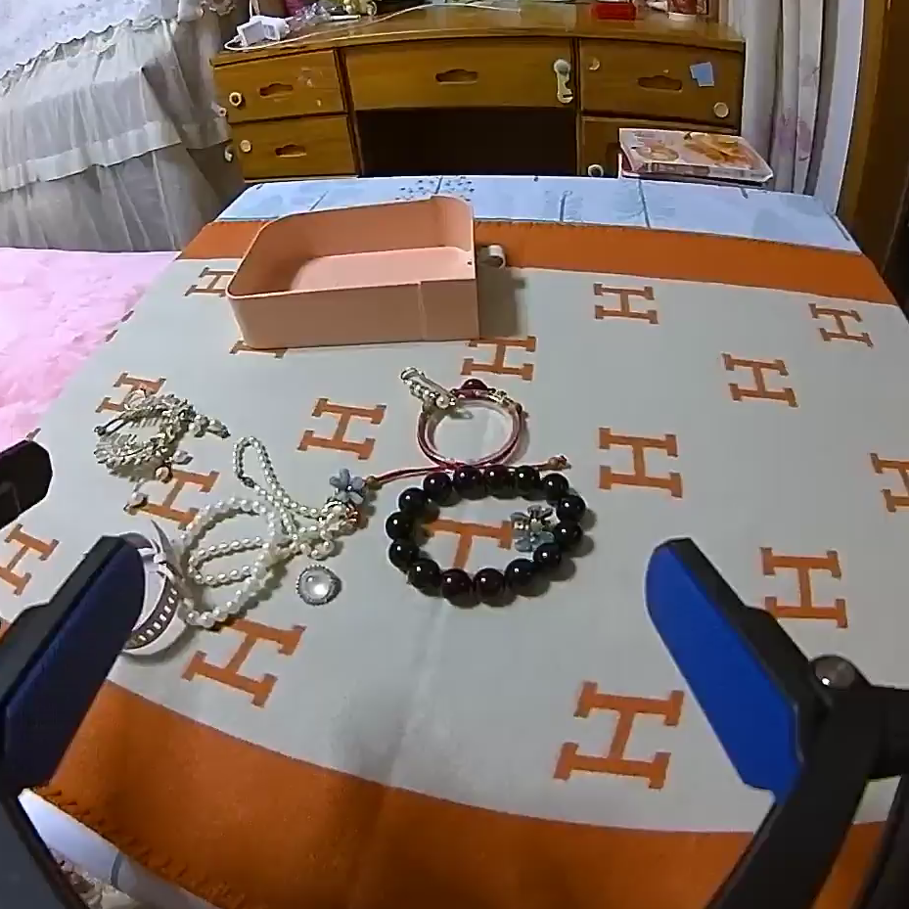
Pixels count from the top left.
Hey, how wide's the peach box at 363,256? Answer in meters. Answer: ~0.191 meters
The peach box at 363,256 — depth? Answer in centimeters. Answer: ~51.0 centimeters
